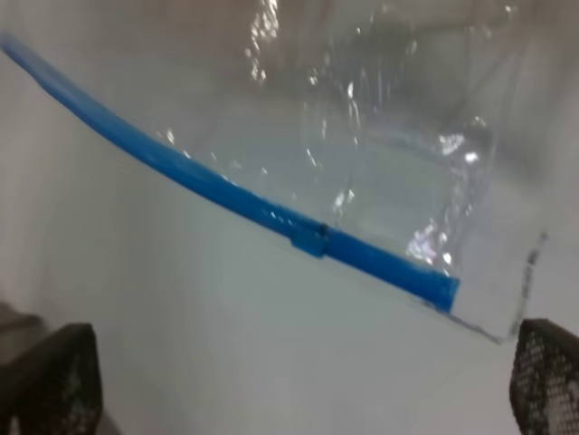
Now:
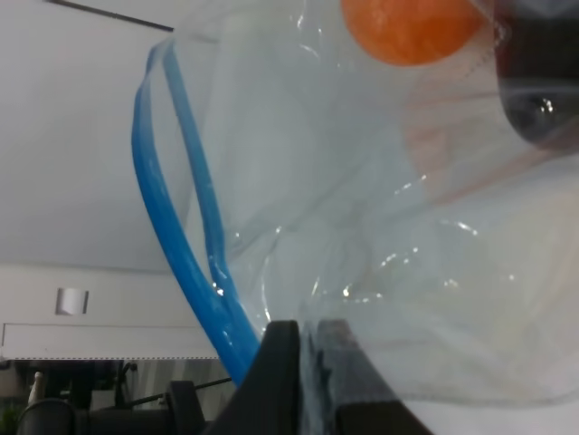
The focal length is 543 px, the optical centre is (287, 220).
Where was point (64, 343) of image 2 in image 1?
out of view
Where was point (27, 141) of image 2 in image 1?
out of view
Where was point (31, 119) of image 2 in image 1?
out of view
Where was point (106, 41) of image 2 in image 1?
out of view
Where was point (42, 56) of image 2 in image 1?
out of view
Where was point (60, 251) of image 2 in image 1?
out of view
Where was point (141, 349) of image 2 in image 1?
out of view
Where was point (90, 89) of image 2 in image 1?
out of view
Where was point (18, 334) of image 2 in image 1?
out of view
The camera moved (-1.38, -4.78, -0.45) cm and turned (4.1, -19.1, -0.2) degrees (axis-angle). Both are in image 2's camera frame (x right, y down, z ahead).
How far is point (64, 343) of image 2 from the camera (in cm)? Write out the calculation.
Match in image 1: out of view, so can't triangulate
Estimated depth ≈ 166.1 cm
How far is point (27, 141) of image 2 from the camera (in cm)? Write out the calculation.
Match in image 1: out of view, so can't triangulate
Estimated depth ≈ 87.5 cm
